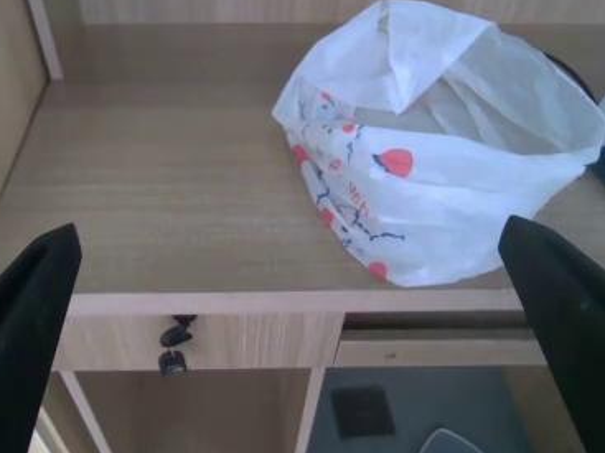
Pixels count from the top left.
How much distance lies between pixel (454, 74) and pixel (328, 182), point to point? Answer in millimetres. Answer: Somewhere around 230 millimetres.
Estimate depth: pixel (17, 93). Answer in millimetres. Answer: 523 millimetres, roughly.
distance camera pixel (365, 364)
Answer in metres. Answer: 0.549 metres.
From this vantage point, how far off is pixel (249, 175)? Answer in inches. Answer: Its depth is about 20.7 inches.
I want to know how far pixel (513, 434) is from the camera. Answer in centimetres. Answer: 112.0 centimetres from the camera.
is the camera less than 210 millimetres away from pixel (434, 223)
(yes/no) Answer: No.
